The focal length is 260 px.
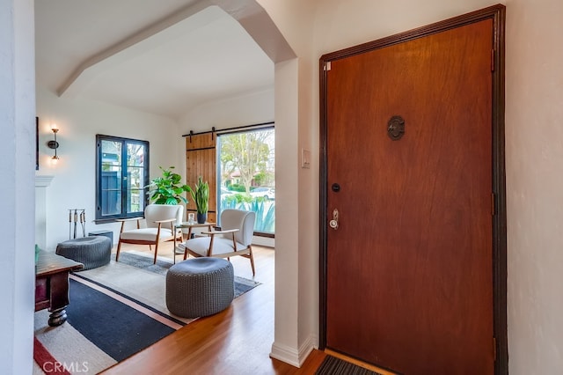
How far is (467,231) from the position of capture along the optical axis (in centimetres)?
131

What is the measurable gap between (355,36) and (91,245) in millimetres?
3654

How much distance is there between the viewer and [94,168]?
175 inches

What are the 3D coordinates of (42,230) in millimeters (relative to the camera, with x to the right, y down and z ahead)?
(-3503, 626, 3760)

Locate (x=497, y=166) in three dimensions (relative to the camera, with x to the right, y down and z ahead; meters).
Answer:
(1.03, -0.10, 1.22)

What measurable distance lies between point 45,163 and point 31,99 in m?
4.53

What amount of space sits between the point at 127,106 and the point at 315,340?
508 centimetres

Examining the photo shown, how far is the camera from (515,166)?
3.63 ft

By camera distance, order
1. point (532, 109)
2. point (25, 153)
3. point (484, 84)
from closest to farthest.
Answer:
point (25, 153)
point (532, 109)
point (484, 84)

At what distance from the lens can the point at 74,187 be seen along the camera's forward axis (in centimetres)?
420

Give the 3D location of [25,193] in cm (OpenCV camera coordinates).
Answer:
(-53, 1, 53)

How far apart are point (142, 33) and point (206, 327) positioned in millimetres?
3010

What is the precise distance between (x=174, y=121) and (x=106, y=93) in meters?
1.47

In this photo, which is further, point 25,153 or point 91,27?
point 91,27

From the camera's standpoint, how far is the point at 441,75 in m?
1.34

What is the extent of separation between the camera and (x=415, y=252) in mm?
1428

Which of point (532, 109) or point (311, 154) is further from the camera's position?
point (311, 154)

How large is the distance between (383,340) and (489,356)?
50cm

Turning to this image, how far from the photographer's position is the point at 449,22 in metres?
1.32

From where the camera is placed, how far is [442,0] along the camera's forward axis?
4.48ft

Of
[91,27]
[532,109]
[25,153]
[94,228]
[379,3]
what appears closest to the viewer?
[25,153]

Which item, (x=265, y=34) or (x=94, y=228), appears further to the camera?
(x=94, y=228)

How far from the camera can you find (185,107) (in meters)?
5.29
